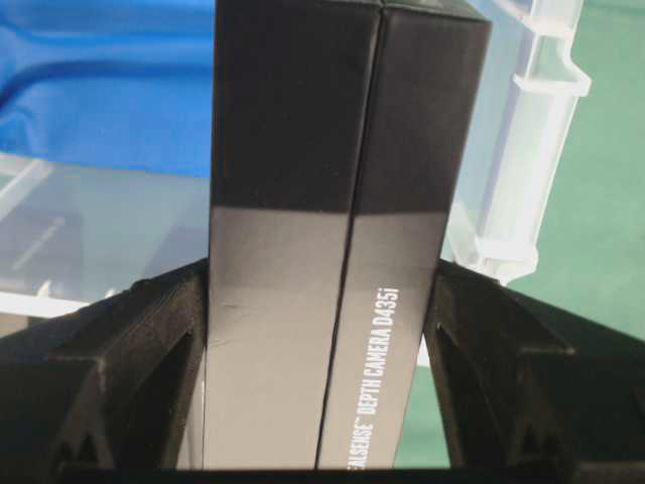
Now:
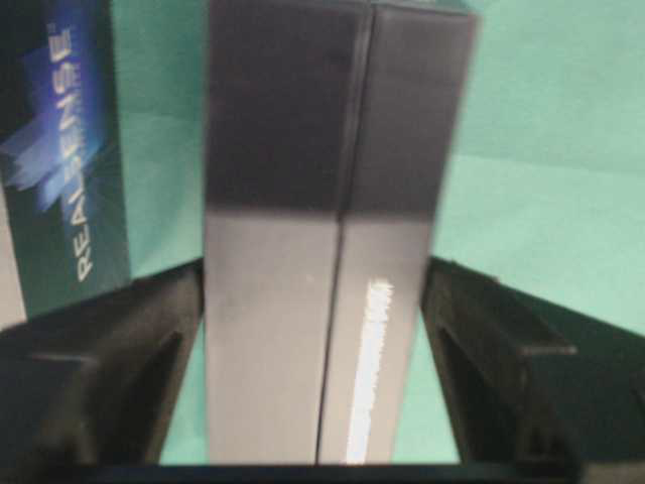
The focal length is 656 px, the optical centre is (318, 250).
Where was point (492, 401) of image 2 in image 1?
on the gripper
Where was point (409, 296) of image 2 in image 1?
moved
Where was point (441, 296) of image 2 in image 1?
on the gripper
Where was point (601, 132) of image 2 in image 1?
hidden
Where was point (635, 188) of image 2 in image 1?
hidden
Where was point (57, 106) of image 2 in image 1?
hidden
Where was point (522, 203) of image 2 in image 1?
hidden
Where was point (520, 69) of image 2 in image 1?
hidden
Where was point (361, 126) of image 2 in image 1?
moved
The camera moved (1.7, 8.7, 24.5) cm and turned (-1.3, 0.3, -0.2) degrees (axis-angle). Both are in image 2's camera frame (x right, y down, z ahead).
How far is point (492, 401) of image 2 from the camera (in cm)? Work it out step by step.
Same point in image 1: it moves with the camera, so can't triangulate
Depth by eye: about 11.9 cm
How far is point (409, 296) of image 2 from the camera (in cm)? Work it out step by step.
Same point in image 1: it moved, so can't triangulate
Depth by eye: about 14.2 cm
